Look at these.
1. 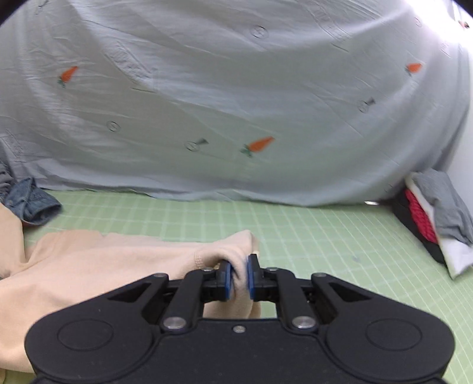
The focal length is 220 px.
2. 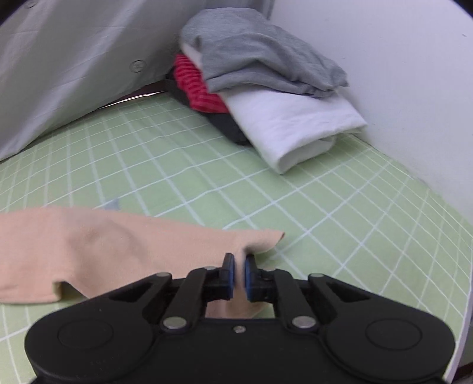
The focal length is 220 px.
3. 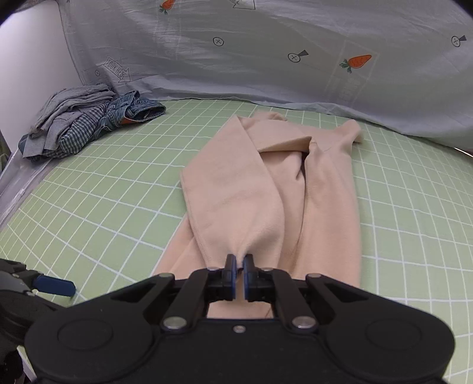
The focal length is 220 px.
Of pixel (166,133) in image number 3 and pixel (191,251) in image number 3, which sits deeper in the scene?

Pixel (166,133) in image number 3

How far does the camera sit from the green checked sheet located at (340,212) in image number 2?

8.9 inches

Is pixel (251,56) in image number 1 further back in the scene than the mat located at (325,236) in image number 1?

No

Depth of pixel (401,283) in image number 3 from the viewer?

7.2 inches

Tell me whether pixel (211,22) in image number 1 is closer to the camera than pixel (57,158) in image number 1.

Yes

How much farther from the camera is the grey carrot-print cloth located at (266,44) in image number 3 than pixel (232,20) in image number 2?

5.5 inches

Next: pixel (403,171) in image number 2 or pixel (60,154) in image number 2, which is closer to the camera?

Pixel (60,154) in image number 2

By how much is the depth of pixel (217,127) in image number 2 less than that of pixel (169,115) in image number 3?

7.2 inches

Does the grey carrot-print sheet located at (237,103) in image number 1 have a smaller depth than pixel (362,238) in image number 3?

No

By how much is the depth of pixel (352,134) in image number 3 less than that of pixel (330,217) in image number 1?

8.6 inches

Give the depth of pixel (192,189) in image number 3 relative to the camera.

9.2 inches

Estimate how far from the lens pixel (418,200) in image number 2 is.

10.5 inches

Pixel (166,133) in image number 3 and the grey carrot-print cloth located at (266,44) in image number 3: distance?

12.0 inches

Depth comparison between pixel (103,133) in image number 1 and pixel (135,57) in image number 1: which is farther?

Pixel (103,133) in image number 1

